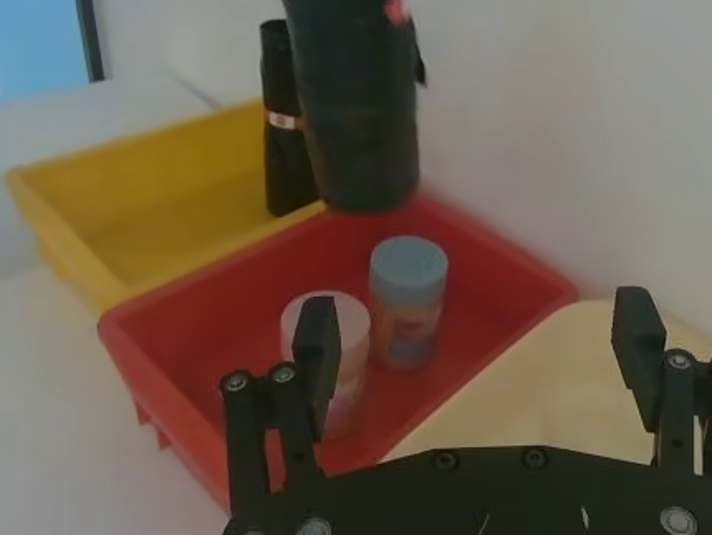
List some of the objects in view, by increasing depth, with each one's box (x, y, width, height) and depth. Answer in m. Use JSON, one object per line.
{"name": "red plastic bin", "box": [99, 195, 477, 313], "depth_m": 0.395}
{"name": "jar with blue lid", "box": [369, 235, 80, 134], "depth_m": 0.400}
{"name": "yellow plastic bin", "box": [7, 101, 316, 210], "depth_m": 0.530}

